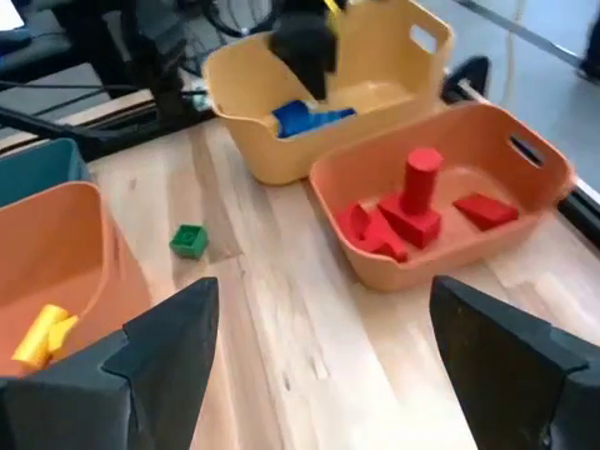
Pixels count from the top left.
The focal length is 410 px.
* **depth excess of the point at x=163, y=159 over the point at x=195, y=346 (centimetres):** 51.6
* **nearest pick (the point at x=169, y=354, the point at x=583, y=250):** point at x=169, y=354
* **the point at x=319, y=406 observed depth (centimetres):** 33.0
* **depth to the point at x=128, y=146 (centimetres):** 63.8
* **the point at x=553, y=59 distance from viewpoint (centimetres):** 201.2
